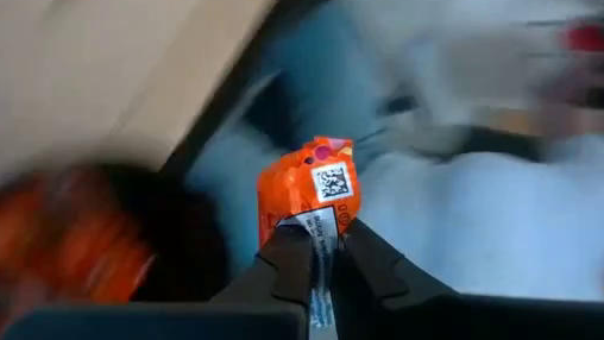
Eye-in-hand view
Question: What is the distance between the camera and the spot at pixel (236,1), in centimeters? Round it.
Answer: 33

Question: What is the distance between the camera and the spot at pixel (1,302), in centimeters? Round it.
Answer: 21

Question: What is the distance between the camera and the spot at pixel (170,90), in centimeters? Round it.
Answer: 30

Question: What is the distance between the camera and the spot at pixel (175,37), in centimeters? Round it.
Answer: 29

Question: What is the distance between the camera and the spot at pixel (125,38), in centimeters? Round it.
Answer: 26

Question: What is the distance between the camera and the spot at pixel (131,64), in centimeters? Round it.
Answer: 27

